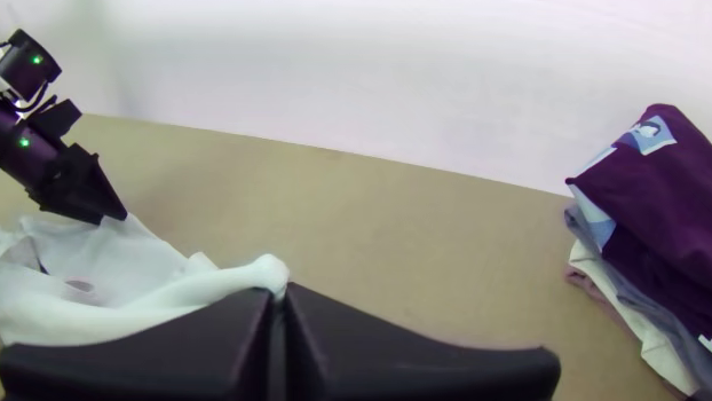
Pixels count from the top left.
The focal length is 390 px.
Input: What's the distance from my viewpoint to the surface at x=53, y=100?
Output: 0.315 m.
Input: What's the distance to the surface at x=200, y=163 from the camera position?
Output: 0.487 m.
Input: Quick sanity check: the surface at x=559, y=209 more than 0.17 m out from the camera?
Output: Yes.
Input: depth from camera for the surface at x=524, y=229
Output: 0.384 m.
